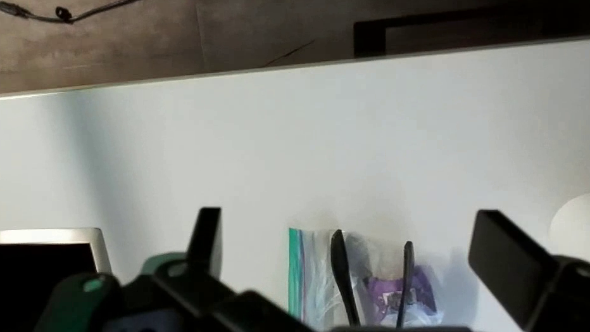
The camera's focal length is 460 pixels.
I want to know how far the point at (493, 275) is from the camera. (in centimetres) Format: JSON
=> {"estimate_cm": 15.1}
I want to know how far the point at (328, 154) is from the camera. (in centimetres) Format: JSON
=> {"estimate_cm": 43.8}
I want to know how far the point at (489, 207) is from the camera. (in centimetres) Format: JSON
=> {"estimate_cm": 43.3}
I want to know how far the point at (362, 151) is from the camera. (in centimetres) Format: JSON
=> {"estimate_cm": 43.2}
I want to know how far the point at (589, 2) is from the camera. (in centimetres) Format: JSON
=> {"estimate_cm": 118.2}
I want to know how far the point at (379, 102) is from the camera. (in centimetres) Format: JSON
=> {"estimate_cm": 41.7}
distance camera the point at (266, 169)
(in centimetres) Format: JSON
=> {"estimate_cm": 45.1}
